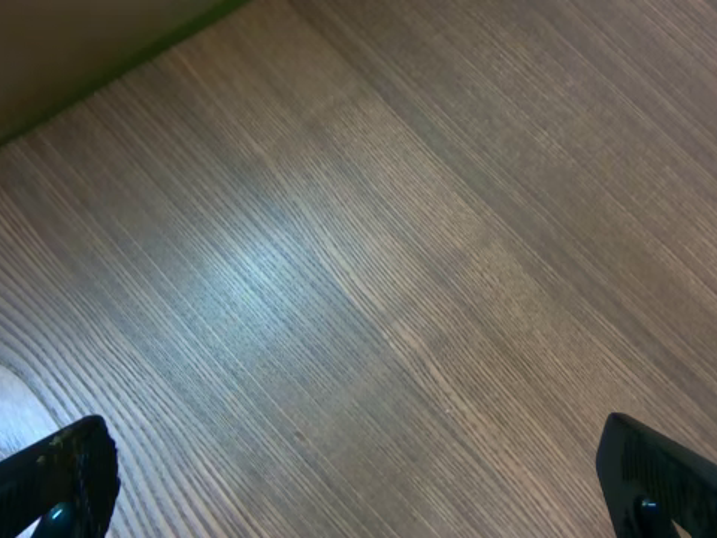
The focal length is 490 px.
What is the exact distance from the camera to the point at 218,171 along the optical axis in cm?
30.5

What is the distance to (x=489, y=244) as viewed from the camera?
314 millimetres

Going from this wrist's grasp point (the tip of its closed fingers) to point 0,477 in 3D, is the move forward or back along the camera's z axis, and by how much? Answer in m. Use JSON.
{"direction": "back", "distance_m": 0.027}

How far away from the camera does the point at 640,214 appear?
1.091ft

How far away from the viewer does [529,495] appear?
280 mm

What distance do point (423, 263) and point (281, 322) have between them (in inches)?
3.74

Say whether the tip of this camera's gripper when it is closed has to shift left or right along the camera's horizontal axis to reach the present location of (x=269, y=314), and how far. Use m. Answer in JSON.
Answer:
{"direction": "left", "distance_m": 0.052}

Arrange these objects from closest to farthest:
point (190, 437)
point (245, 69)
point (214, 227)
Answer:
point (190, 437)
point (214, 227)
point (245, 69)

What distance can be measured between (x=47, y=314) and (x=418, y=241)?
22.3 centimetres

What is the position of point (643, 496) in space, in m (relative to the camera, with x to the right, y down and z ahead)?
(0.048, 0.038, 0.081)

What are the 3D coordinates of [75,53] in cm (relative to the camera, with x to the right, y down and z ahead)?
(-16.5, -12.6, 28.1)

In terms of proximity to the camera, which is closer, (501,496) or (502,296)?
(501,496)

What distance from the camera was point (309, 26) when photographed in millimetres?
338

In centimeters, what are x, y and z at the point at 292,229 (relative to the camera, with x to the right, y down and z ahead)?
(-4.1, -2.5, 30.2)

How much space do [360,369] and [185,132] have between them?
18.6 cm

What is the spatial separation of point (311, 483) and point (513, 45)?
1.071 ft

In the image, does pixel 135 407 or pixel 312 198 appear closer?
pixel 135 407

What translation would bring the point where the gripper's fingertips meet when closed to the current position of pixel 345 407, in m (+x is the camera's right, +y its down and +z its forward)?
(-0.006, 0.046, 0.185)

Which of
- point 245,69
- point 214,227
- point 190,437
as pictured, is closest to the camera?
point 190,437

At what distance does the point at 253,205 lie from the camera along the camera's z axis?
30.3 centimetres

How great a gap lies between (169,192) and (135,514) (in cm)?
18.3

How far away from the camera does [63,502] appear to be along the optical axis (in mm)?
80

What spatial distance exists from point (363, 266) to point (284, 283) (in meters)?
0.049

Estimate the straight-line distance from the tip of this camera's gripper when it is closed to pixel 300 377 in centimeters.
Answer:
19.1

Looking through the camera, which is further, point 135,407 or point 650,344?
point 650,344

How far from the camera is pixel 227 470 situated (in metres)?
0.265

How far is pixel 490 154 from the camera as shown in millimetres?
330
